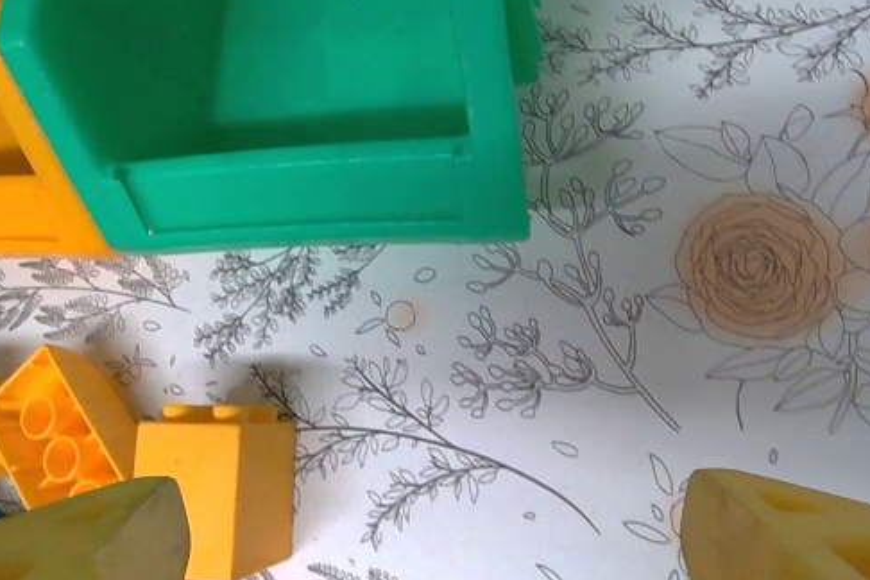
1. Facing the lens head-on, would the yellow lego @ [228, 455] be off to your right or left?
right
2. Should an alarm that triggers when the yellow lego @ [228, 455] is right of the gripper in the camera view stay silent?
yes
